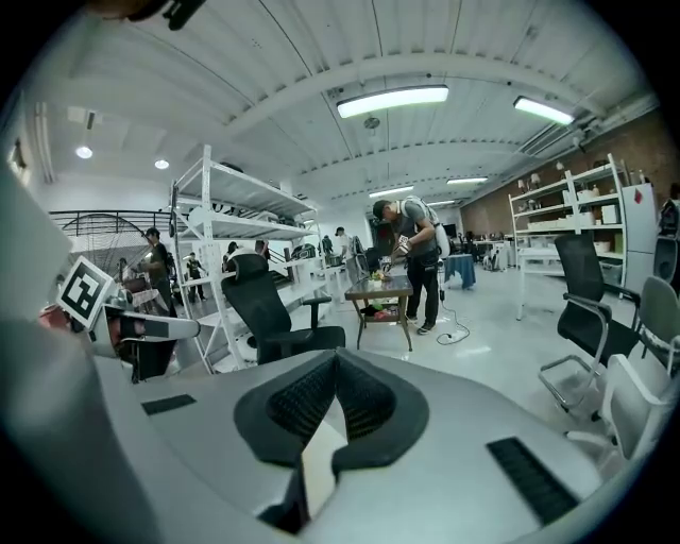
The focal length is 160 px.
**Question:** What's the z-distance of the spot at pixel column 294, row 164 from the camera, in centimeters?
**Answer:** It's 274.5 cm away.

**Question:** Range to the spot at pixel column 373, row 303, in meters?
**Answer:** Its depth is about 1.803 m.

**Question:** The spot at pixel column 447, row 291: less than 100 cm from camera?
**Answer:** nope

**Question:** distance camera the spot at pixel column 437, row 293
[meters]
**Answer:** It's about 1.584 m away.

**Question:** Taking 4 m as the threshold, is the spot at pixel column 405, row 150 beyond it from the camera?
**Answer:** nope

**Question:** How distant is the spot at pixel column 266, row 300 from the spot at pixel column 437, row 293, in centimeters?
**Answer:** ~167.4 cm

